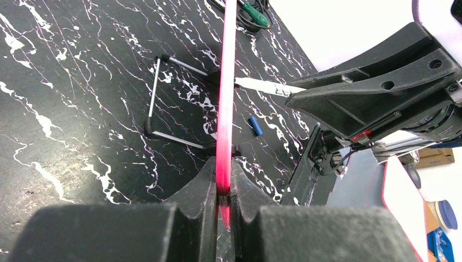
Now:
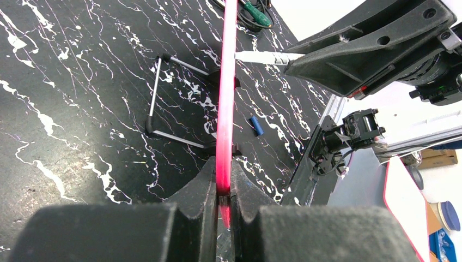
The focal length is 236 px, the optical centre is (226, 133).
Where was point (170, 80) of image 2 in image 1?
[169, 81]
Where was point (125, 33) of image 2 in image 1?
[124, 33]
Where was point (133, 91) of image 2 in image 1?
[132, 92]
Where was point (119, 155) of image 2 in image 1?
[118, 156]
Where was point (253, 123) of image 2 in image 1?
[252, 123]
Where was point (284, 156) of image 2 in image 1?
[283, 156]
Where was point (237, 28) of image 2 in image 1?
[236, 29]
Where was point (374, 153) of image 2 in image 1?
[372, 153]
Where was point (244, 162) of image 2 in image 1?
[244, 162]
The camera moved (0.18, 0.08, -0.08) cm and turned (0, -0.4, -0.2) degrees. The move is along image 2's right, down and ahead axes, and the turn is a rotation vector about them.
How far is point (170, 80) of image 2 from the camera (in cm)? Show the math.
Match in image 1: (169, 81)
Lens distortion: small
Corrected for the turn = (169, 81) rotated by (0, 0.4, 0.2) degrees = (171, 81)
Disparity in x = 171 - 170 = 1 px, too small to triangulate
Estimated depth ≈ 40.8 cm
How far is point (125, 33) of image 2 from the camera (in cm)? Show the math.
Match in image 1: (124, 33)
Lens distortion: small
Corrected for the turn = (124, 33) rotated by (0, 0.4, 0.2) degrees = (126, 33)
Disparity in x = 126 - 125 = 1 px, too small to triangulate
Estimated depth ≈ 38.5 cm
